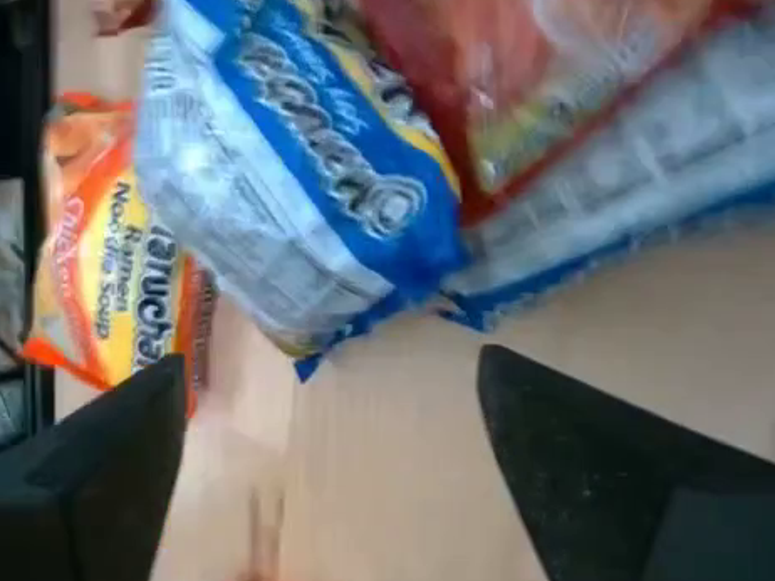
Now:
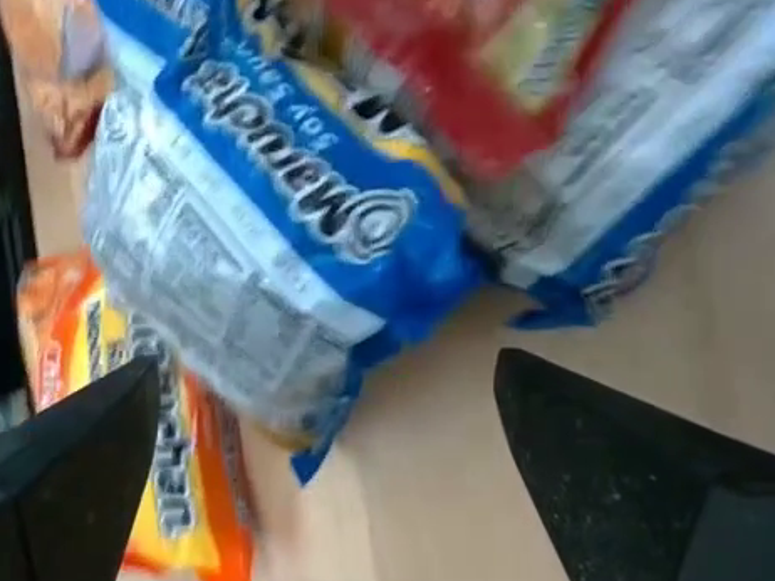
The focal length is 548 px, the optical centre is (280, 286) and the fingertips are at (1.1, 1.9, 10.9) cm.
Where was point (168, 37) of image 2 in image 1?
[224, 9]
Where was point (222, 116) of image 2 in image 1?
[274, 99]
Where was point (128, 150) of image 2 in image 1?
[181, 103]
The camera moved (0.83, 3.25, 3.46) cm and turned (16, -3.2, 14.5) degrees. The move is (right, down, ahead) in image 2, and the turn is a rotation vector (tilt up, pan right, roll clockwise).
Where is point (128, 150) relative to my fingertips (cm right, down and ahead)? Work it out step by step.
In image 1: (181, 103)
Lens distortion: small
Without the rotation = (181, 103) rotated by (-16, 3.2, -14.5) degrees = (194, 287)
Disparity in y = 287 − 150 = 137 px
Pixels from centre = 287 − 286 = 1 px
Depth = (focal length × move down − pixels from centre × move ahead) ÷ disparity = (548 × 3.25 − 1 × 3.46) ÷ 137 = (1781 − 3.46) ÷ 137 = 1777.54 ÷ 137 = 13.0 cm
Right of the camera = (x − centre x) × depth ÷ focal length = (128 − 280) × 13.0 ÷ 548 = -3.6 cm
Down from the camera = (y − centre y) × depth ÷ focal length = (150 − 286) × 13.0 ÷ 548 = -3.2 cm
Offset = (right, down, depth) − fingertips = (-3.6, -3.2, 13.0) − (1.1, 1.9, 10.9) = (-4.7, -5.1, 2.1) cm
Between the fingers? no
